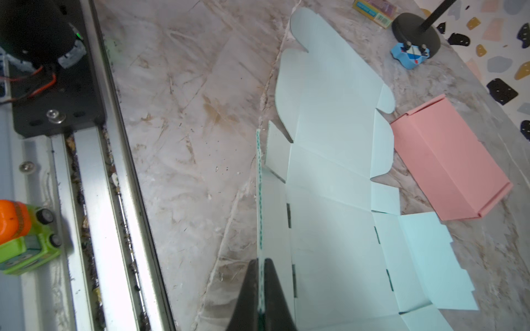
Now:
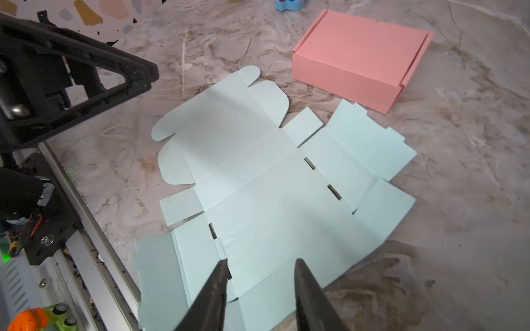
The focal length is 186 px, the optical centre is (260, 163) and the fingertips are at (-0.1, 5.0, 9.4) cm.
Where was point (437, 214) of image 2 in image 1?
out of view
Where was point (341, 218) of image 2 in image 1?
[388, 312]
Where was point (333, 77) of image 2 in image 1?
[426, 163]
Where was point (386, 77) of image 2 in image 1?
[471, 198]
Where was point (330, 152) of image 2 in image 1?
[396, 242]
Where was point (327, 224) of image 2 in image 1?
[375, 313]
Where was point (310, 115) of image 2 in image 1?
[395, 196]
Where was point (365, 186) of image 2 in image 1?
[418, 299]
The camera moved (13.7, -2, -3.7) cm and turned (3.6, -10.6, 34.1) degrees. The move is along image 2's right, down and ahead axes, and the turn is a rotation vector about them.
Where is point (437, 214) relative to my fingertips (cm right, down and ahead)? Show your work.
Match in image 1: out of view, so can't triangulate
Estimated depth ≈ 19.4 cm
Right of the camera ≈ 18.5 cm
Down from the camera ≈ 5.0 cm
Offset = (right, down, depth) − fingertips = (18.5, 5.0, 19.4) − (-0.1, 5.0, 9.4) = (18.6, 0.0, 10.0) cm
Is that point where the fingertips would close? no
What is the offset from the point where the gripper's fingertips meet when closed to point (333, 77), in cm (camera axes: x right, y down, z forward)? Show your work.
Match in image 1: (426, 163)
Lens distortion: small
With the camera's turn undone = (426, 163) rotated by (-3.6, 10.6, -34.1) degrees = (462, 53)
Shift in x = 462 − 333 = 129 px
Pixels from centre = 462 − 260 = 202 px
Depth = (focal length × move right − pixels from centre × move ahead) / shift = (186 × 13.7 − 202 × (-3.7)) / 129 = (2548.2 − (-747.4)) / 129 = 3295.6 / 129 = 25.5 cm
Right of the camera ≈ 10.1 cm
Down from the camera ≈ -11.1 cm
Offset = (right, down, depth) − fingertips = (10.1, -11.1, 25.5) − (-0.1, 5.0, 9.4) = (10.2, -16.1, 16.1) cm
Is that point where the fingertips would close? no
